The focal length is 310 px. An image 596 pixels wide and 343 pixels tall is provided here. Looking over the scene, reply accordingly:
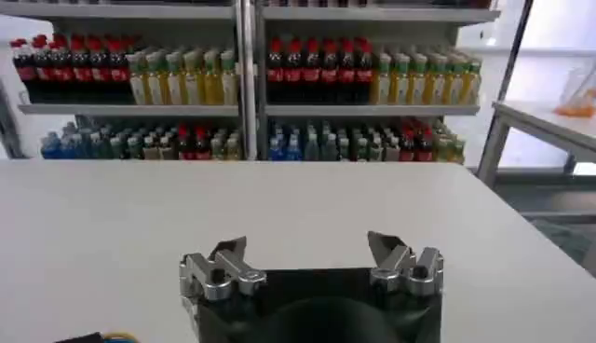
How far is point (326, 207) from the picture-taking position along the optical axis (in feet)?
1.50

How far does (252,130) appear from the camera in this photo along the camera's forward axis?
1194 millimetres

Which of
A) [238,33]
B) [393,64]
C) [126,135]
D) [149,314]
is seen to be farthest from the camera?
[126,135]

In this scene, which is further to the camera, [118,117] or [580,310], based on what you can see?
[118,117]

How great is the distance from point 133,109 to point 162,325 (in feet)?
3.86

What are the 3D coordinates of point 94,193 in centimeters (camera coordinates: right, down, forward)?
(-32.7, 2.5, 48.3)

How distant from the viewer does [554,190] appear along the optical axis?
215.7 cm

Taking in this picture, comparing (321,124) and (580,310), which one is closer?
(580,310)

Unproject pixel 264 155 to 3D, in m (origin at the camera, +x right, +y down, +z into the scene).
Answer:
(-0.157, -0.095, 1.320)

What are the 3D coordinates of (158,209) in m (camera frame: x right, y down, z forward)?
(-0.207, 0.046, 0.445)

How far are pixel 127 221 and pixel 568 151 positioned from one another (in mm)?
1087

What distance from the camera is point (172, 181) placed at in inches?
20.59

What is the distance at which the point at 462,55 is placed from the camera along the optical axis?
1277mm

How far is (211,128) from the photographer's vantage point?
4.663 feet

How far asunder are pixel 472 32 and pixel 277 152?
1.13 m

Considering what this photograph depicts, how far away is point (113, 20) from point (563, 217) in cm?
264.0

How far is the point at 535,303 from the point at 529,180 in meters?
2.39

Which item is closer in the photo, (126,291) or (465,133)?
(126,291)

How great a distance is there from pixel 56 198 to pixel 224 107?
835mm

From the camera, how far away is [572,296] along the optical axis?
0.31 metres

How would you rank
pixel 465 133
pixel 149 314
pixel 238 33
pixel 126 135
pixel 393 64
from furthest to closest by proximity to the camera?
1. pixel 465 133
2. pixel 126 135
3. pixel 393 64
4. pixel 238 33
5. pixel 149 314

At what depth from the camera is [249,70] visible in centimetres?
109.4

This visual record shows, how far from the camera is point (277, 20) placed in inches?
54.22
